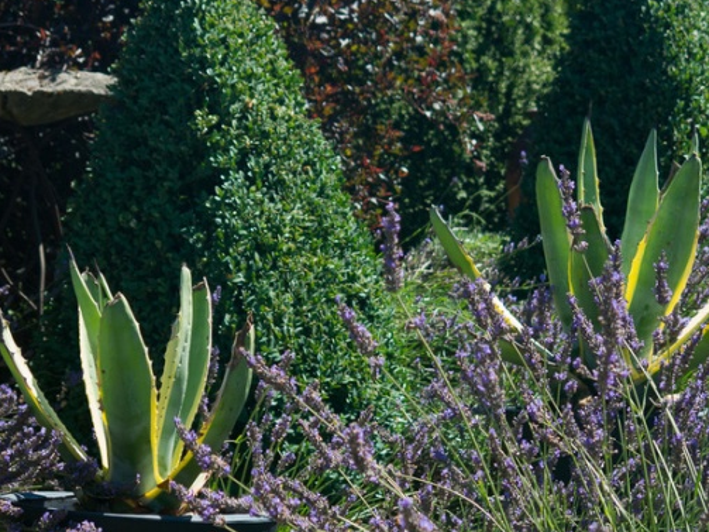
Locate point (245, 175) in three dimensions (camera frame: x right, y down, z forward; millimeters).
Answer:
(-348, -289, 3957)

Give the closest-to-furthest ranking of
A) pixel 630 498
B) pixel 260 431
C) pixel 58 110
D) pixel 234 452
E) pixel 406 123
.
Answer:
pixel 630 498
pixel 260 431
pixel 234 452
pixel 58 110
pixel 406 123

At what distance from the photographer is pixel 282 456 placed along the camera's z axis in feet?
10.3

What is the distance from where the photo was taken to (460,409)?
250 cm

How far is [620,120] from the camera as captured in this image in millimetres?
5848

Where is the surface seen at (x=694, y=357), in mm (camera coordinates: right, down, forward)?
(1043, 281, 3757)

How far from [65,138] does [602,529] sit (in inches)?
182

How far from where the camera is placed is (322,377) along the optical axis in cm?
373

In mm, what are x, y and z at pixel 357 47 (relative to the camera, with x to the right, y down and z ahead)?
(14, -1110, 6257)

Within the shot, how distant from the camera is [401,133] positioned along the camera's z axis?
6366mm

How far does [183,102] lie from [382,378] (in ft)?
3.59

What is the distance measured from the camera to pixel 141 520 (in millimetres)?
2954

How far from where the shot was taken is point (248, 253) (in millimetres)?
3761

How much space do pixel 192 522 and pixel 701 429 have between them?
1.22 meters

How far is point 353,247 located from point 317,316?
355 millimetres

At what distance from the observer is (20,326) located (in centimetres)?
562

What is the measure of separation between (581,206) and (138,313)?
4.55 feet

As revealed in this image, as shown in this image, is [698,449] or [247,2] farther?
[247,2]

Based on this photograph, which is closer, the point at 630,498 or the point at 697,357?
the point at 630,498

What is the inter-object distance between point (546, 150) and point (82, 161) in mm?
2238

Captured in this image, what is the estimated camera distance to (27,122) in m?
5.14

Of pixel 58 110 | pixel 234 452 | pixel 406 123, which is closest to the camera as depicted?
pixel 234 452
